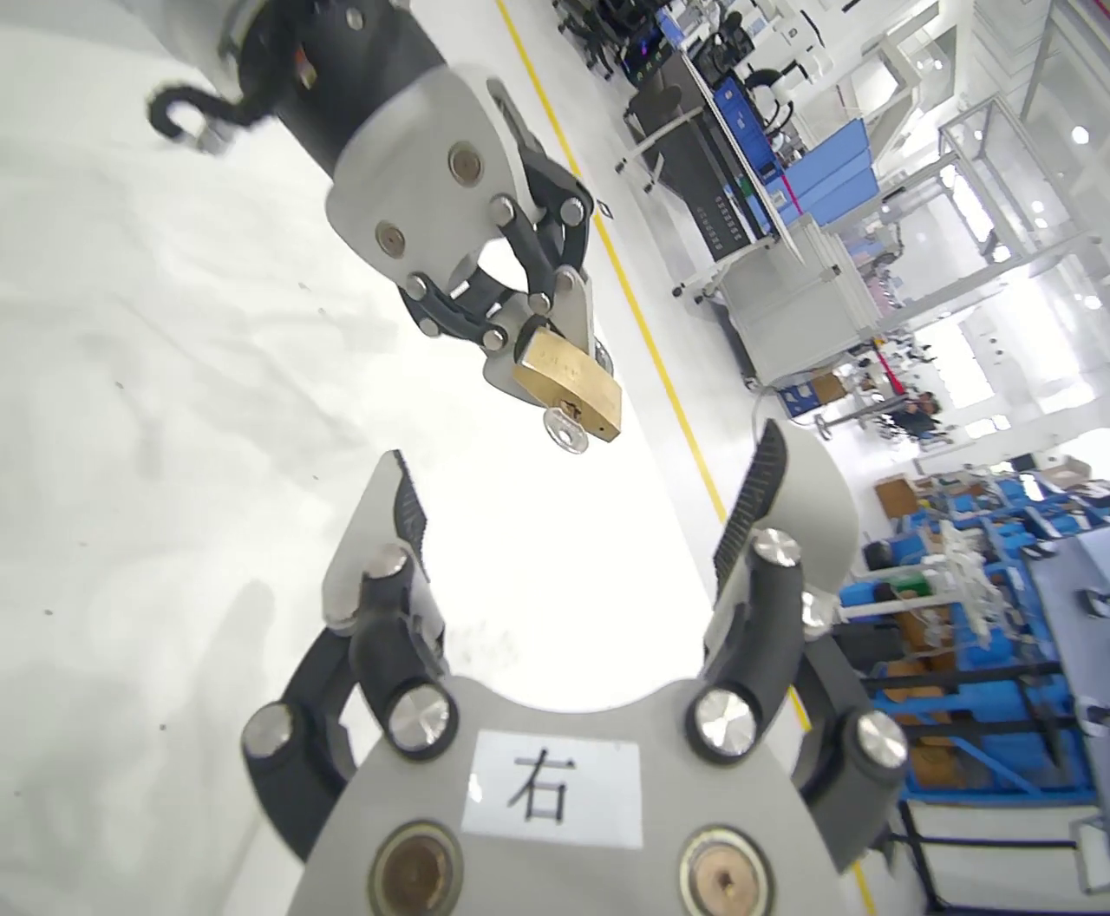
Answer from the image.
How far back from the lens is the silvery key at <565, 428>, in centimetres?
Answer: It's roughly 17.3 centimetres from the lens.
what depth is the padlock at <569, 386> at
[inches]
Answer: Approximately 6.3 inches.
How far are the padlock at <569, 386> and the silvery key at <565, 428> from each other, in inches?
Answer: About 0.8 inches.
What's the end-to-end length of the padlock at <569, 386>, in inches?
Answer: Looks like 1.8 inches.
